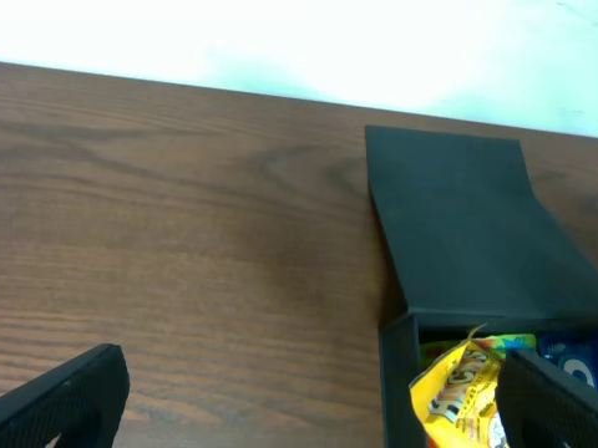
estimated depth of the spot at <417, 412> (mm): 284
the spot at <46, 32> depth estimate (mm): 450
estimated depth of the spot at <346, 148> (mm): 465
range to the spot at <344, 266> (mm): 403
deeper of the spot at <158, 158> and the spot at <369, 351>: spot at <158, 158>
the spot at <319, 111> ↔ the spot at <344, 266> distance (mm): 196
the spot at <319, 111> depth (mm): 484
